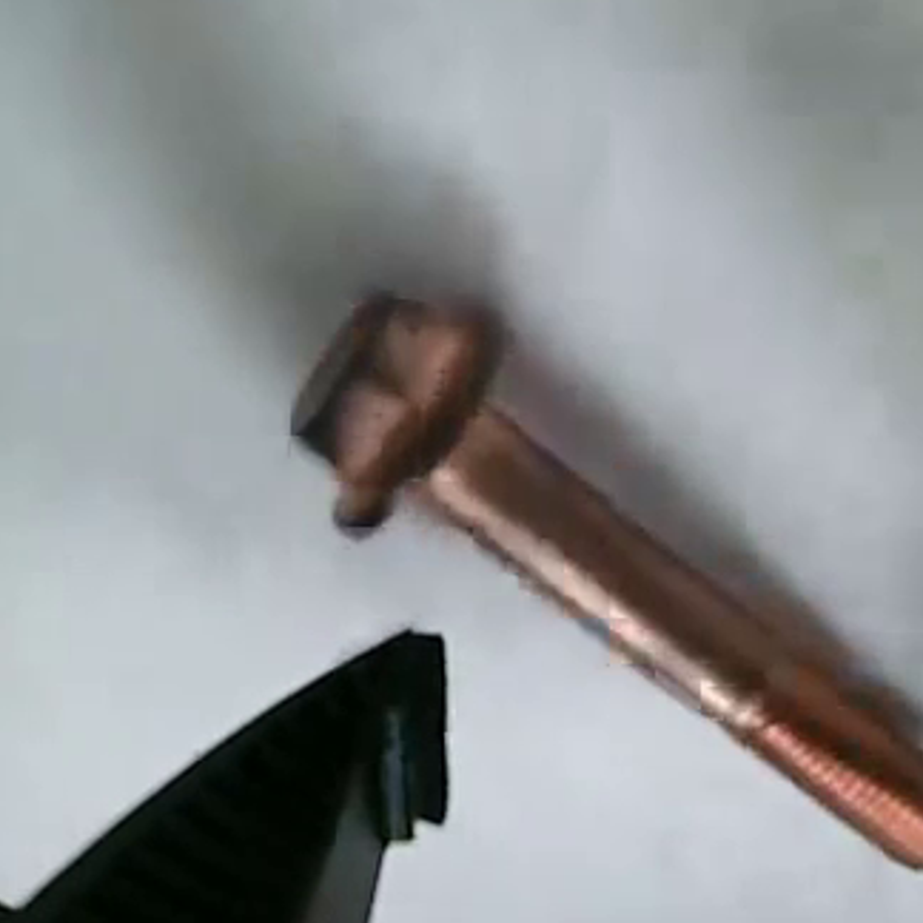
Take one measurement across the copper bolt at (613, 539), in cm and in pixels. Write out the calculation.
Actual size: about 6.5 cm
Opposite edges: (317, 362), (915, 720)
Size in pixels = sqrt((915 - 317)^2 + (720 - 362)^2) = 697 px
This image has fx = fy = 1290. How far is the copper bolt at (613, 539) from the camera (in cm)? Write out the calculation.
Distance = focal length * actual size / size in pixels = 1290 * 6.5 / 697 = 12.0 cm
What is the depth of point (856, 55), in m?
0.083
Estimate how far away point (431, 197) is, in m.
0.102
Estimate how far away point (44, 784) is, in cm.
18.9
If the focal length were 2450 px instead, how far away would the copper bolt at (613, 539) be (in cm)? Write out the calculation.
Distance = focal length * actual size / size in pixels = 2450 * 6.5 / 697 = 22.8 cm
